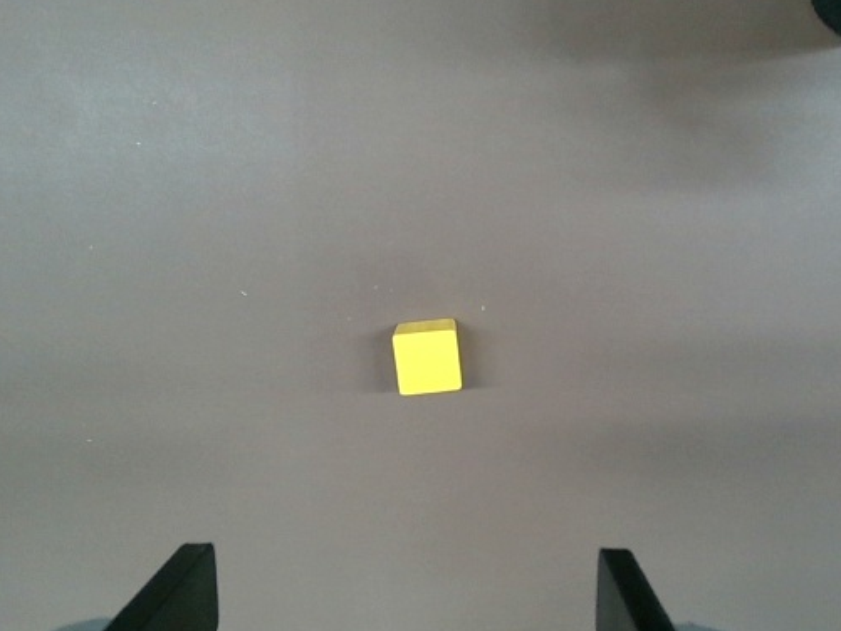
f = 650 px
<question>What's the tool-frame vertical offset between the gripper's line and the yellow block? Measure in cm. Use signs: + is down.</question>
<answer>-1</answer>
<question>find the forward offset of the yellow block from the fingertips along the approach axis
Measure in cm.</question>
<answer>34</answer>
